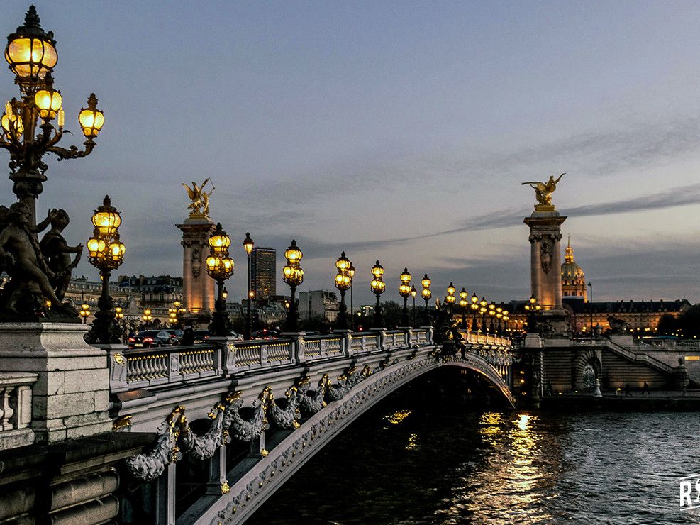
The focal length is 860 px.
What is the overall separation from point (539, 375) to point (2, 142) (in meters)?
70.7

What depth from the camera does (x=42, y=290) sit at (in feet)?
35.8

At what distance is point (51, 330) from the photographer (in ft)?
35.1

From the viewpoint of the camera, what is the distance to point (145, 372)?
15.3 m

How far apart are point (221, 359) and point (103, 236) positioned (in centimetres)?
431

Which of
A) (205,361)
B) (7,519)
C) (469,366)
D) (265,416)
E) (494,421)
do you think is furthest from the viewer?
(494,421)

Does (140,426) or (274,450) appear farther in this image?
(274,450)

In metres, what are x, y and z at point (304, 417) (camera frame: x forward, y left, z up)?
(26.84, 1.41, -4.83)

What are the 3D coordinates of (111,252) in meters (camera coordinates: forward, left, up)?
(21.19, 5.90, 0.24)

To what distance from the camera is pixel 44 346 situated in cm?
1052

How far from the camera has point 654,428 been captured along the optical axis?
59.4 metres

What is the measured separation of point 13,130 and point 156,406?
534 cm

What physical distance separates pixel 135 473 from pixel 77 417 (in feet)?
4.88

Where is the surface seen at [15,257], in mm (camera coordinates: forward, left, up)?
(10954, 4295, 68)

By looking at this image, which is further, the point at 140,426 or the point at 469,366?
the point at 469,366

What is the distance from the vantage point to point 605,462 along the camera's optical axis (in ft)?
153

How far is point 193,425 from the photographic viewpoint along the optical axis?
22.3 m

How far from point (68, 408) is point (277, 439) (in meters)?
14.1

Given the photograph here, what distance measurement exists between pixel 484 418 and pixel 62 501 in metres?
58.2

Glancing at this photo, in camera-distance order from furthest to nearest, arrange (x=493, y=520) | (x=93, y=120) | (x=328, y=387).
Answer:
1. (x=493, y=520)
2. (x=328, y=387)
3. (x=93, y=120)

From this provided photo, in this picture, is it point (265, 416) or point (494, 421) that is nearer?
point (265, 416)

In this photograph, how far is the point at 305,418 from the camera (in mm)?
26798

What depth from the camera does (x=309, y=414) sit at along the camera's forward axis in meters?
27.0
